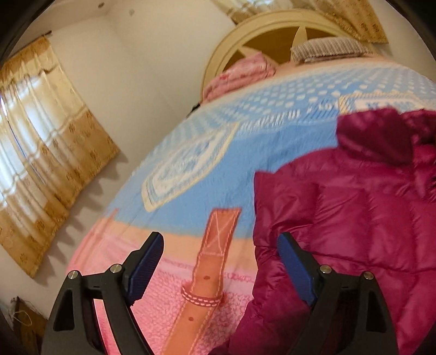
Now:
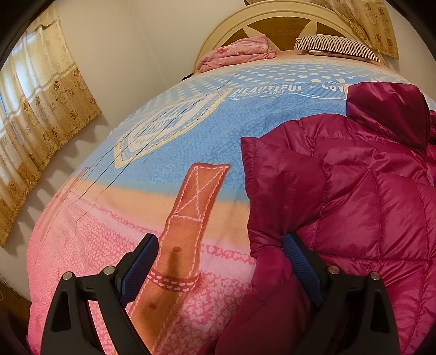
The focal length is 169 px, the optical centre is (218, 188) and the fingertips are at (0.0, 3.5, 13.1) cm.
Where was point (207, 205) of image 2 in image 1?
[226, 243]
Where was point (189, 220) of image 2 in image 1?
[214, 255]
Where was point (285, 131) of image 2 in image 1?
[283, 171]
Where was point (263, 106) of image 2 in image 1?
[266, 143]
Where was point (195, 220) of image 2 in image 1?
[218, 255]
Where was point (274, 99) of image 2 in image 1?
[275, 134]
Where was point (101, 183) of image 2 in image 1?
[137, 226]
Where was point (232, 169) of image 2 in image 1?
[243, 211]
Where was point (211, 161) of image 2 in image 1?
[227, 205]
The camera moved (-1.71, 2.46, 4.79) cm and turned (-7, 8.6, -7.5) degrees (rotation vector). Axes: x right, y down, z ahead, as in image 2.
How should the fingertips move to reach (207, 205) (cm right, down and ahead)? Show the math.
Match in image 1: (226, 243)
Lens distortion: too large to triangulate
Depth by eye: about 14.6 cm
Right of the camera = (x - centre x) * depth / focal length = (207 - 218) * 14.6 / 169 = -1.0 cm
Down from the camera = (y - centre y) * depth / focal length = (205 - 188) * 14.6 / 169 = 1.5 cm
From the fingertips = (right, down, depth) - fingertips = (-1.0, 1.5, 14.6) - (0.0, 3.5, 13.1) = (-1.0, -2.0, 1.5) cm
Between the fingers? no
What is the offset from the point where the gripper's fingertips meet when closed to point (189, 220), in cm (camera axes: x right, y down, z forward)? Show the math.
Match in image 1: (214, 255)
Lens distortion: too large to triangulate
Depth by eye: about 14.1 cm
Right of the camera: about -2.5 cm
Down from the camera: about 2.8 cm
From the fingertips = (right, down, depth) - fingertips = (-2.5, 2.8, 14.1) - (0.0, 3.5, 13.1) = (-2.5, -0.7, 1.0) cm
Between the fingers? maybe
